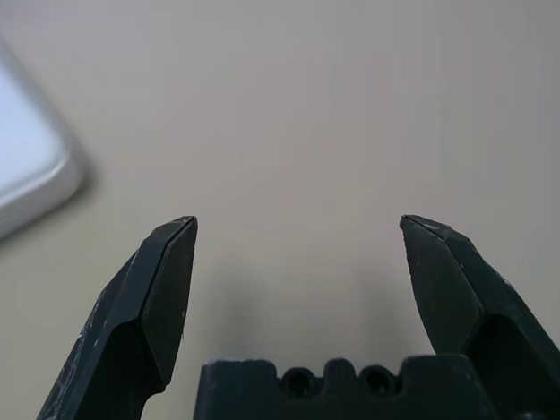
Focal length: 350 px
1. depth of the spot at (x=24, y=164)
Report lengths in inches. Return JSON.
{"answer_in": 6.7}
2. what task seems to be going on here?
it's not clear yet, the gripper is just open and empty above a plain surface.
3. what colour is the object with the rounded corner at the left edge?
white
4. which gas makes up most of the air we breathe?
nitrogen
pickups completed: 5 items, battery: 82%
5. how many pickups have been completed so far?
5 items have been picked up so far.
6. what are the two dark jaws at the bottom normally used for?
grabbing and holding things
